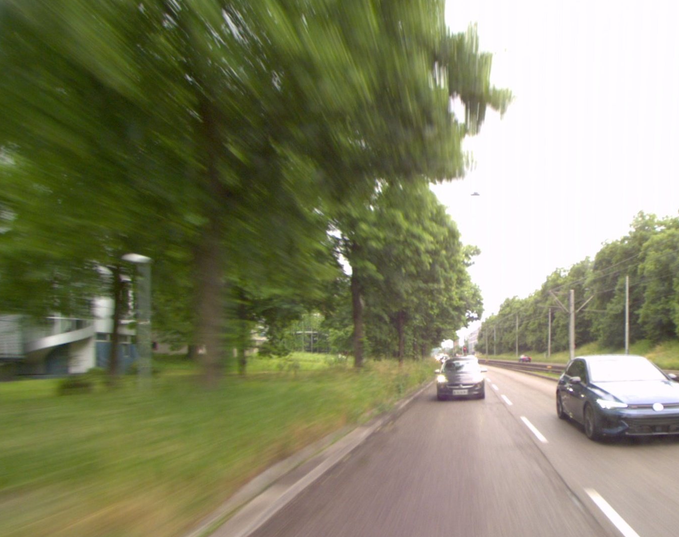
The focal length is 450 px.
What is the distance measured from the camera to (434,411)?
42.5 ft

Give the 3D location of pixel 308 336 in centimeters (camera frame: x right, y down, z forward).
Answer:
(-456, 1180, 8158)

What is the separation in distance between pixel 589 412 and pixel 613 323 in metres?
56.6

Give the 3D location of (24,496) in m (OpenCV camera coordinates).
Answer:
(-2.38, 1.81, 4.04)

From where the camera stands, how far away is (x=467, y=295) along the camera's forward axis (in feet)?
107

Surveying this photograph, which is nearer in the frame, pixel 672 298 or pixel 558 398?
pixel 558 398

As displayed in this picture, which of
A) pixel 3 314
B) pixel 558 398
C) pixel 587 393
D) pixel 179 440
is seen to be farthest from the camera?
pixel 3 314

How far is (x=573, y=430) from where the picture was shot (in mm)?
7583

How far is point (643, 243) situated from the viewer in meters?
51.9

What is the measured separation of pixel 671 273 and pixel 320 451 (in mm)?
57327

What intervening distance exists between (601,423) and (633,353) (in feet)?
163

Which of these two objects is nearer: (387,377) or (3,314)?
(387,377)

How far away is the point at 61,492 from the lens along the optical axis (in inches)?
174

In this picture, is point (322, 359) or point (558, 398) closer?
point (558, 398)

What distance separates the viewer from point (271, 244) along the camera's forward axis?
20.9ft

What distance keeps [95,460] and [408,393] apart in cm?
1324

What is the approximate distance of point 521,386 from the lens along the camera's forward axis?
18612 mm

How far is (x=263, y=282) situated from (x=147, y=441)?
13.4 feet

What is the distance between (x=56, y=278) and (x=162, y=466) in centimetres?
1655

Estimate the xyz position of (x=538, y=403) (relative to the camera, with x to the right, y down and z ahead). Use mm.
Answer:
(6011, 3983, 12437)

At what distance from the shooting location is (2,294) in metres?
18.0

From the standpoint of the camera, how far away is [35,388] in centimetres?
2764

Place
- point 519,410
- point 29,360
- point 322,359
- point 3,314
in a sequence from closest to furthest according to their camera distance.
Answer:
point 519,410, point 3,314, point 29,360, point 322,359
